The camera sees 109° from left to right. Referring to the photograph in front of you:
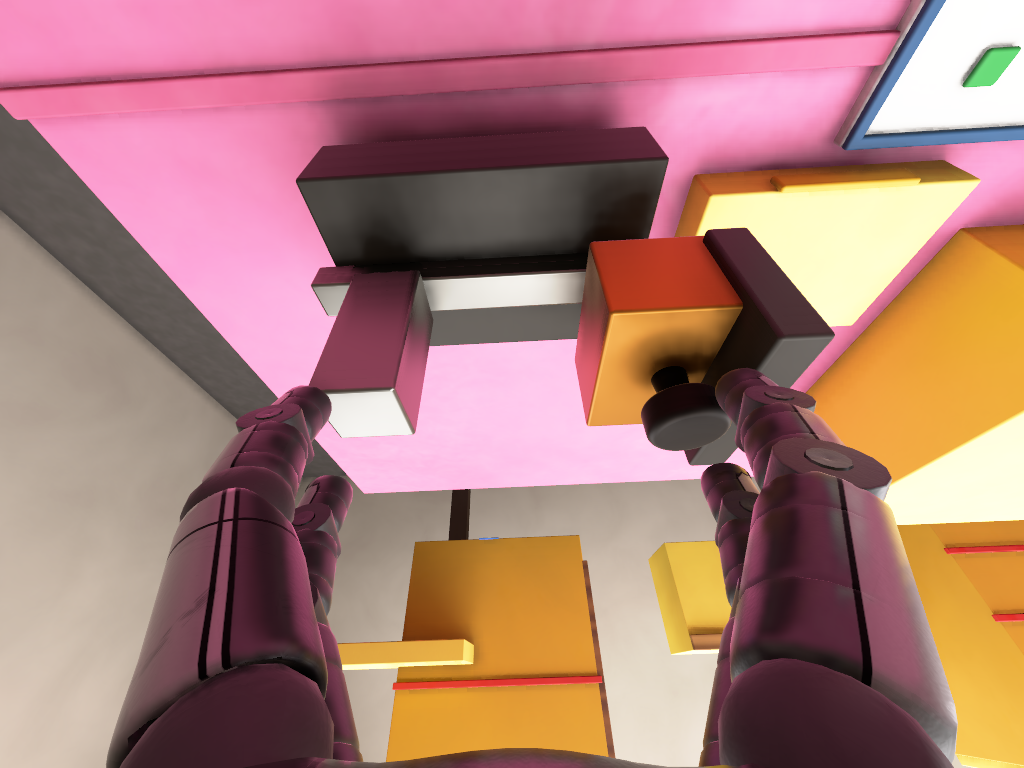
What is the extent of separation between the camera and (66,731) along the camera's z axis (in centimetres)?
109.0

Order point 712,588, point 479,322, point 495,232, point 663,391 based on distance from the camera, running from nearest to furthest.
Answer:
point 663,391 → point 495,232 → point 479,322 → point 712,588

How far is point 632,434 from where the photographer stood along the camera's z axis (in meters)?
0.557

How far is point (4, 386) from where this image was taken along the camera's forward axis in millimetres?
994

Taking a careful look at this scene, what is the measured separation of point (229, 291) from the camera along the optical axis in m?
0.339

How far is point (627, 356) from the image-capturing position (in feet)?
0.561

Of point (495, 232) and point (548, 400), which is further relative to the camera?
point (548, 400)

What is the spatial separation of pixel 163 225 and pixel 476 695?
2.975 feet

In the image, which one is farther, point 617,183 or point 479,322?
point 479,322

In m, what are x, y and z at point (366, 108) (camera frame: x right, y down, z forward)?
(-0.093, -0.175, 0.235)

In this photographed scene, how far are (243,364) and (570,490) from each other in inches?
68.82

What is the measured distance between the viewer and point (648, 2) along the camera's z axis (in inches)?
7.92

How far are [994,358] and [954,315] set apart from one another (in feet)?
0.151

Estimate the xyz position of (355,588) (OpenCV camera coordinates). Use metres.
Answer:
(-0.811, 1.060, 1.911)

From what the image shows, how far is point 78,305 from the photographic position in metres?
1.172

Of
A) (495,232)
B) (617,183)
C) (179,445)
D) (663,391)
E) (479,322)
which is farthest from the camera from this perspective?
(179,445)

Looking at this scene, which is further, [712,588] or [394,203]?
[712,588]

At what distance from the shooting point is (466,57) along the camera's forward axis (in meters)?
0.216

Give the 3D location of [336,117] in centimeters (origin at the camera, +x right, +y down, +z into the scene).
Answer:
(-11.3, -17.2, 23.8)

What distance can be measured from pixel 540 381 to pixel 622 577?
5.985 feet

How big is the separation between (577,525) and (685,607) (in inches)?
46.27

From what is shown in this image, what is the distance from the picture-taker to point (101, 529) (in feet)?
3.954

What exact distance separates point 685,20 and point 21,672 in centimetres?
190.8
